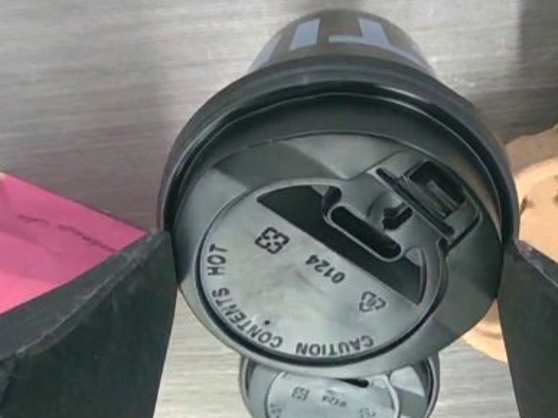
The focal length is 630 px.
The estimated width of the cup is 8.2 cm.
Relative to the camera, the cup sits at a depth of 14.1 cm.
